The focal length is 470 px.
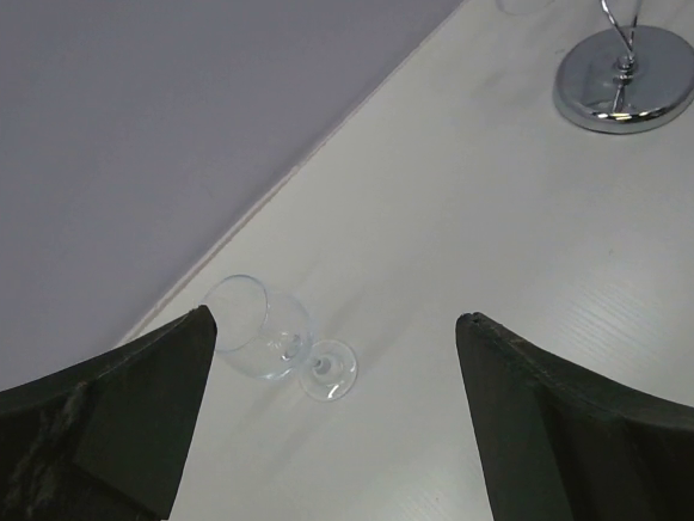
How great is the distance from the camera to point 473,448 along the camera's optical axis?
43.5 centimetres

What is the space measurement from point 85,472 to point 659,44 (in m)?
0.661

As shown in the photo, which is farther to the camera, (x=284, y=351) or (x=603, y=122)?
(x=603, y=122)

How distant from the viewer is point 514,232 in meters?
0.512

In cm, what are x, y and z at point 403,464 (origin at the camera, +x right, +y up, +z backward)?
(5.5, -19.8, -45.1)

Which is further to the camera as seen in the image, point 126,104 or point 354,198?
point 354,198

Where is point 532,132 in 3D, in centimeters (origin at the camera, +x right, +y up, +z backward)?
(22.1, 15.3, -55.8)

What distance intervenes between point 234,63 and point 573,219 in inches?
16.05

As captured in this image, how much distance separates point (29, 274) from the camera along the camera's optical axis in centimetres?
50.8

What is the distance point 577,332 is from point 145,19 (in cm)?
50.7

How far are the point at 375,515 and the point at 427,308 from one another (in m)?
0.211

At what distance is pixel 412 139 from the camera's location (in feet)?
2.018

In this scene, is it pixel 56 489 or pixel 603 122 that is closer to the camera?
pixel 56 489

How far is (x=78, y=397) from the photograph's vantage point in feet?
0.281

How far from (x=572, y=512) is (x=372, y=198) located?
20.97 inches

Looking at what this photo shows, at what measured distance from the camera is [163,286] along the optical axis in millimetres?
642

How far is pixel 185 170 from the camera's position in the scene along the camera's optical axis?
56.1 centimetres

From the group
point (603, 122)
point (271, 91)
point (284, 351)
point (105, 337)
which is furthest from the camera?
point (105, 337)

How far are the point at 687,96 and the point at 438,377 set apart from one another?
0.401 m

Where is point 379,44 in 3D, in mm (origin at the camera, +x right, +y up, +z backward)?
(44, 296, -644)

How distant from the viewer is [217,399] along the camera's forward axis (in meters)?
0.551

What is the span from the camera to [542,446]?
88mm

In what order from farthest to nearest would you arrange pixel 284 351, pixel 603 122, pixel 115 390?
1. pixel 603 122
2. pixel 284 351
3. pixel 115 390
